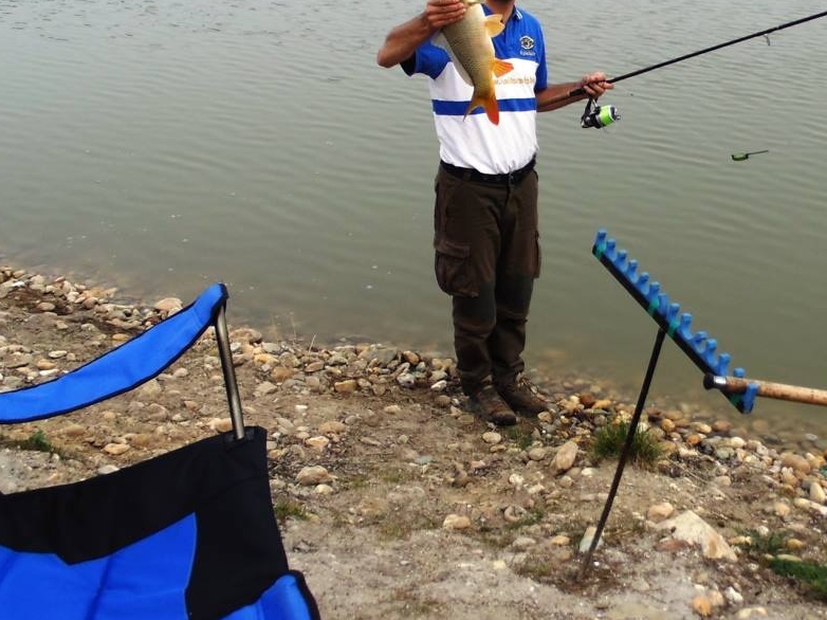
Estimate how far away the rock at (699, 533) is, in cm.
361.5
